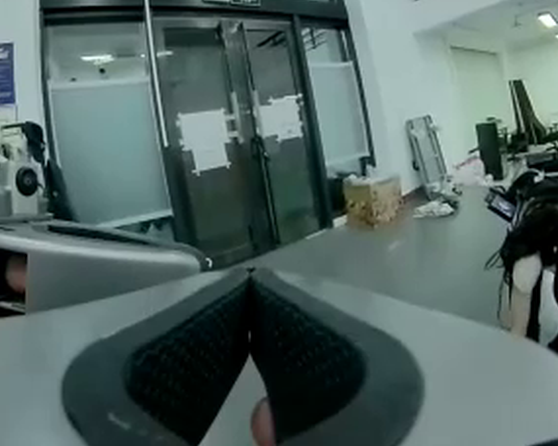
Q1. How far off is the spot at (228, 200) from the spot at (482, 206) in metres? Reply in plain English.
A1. Roughly 2.87 metres in a straight line.

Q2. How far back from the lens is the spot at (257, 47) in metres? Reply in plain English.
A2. Roughly 2.69 metres from the viewpoint.

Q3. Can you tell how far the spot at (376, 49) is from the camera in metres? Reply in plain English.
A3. 3.21 metres from the camera.

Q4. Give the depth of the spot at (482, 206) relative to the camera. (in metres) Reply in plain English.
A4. I'd say 3.21 metres.

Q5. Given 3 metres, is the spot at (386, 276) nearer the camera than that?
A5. Yes

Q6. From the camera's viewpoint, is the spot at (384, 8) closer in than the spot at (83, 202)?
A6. No

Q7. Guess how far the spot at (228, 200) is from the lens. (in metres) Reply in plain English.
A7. Its depth is about 2.90 metres.

